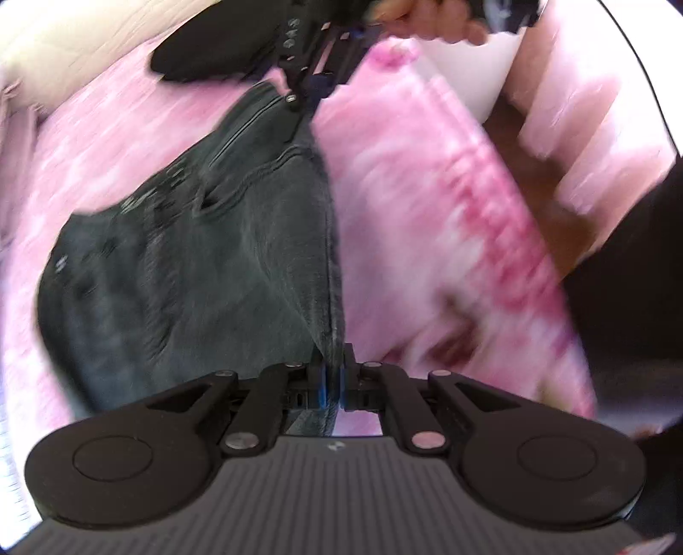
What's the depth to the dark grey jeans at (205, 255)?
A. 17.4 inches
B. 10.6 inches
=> B
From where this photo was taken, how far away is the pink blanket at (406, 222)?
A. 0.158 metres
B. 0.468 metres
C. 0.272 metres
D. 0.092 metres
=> C
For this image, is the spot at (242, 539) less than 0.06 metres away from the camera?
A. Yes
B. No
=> A
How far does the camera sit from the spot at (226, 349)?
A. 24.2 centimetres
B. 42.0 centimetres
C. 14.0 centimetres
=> A
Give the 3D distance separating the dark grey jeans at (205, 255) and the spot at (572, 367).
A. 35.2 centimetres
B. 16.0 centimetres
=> A
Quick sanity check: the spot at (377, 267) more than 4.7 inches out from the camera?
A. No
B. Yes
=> B
